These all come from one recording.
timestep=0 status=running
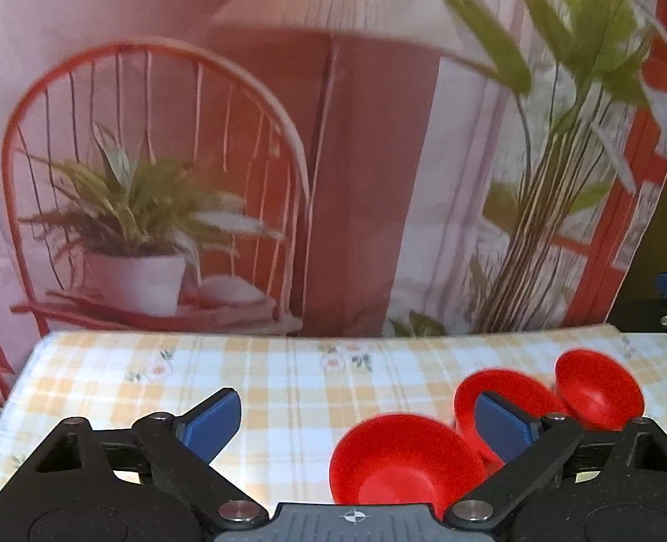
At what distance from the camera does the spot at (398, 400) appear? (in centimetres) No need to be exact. around 35 centimetres
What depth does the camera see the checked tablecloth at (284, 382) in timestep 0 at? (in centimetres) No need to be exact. around 35 centimetres
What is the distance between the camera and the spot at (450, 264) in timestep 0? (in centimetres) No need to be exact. around 46 centimetres
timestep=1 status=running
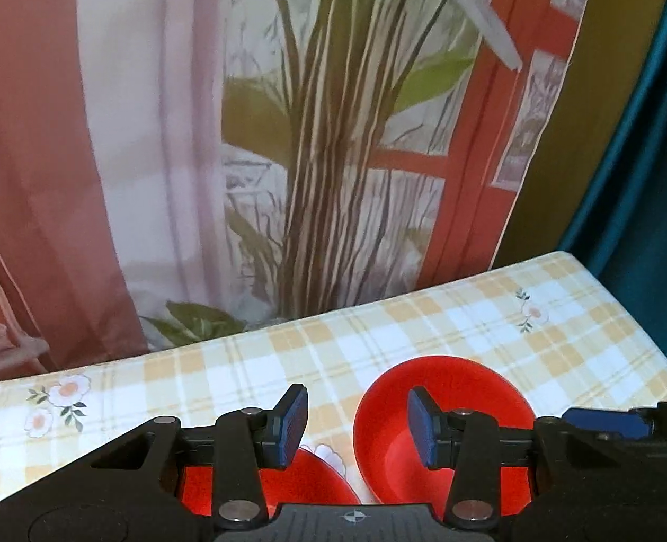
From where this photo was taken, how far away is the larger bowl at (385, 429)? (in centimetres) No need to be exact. around 22 centimetres
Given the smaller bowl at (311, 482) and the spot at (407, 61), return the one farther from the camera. the spot at (407, 61)
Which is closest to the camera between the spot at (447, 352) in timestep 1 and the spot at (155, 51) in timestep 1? the spot at (155, 51) in timestep 1
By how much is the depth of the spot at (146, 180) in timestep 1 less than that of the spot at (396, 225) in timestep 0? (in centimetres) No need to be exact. 19 centimetres
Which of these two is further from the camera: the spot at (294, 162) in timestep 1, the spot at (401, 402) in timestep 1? the spot at (294, 162) in timestep 1
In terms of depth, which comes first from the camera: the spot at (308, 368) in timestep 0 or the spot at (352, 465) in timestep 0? the spot at (352, 465) in timestep 0
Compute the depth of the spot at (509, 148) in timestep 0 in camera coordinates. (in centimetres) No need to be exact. around 38 centimetres
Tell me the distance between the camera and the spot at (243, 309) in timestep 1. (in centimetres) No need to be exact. around 35 centimetres
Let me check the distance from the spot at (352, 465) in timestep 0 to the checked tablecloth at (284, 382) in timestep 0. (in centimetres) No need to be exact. around 12 centimetres
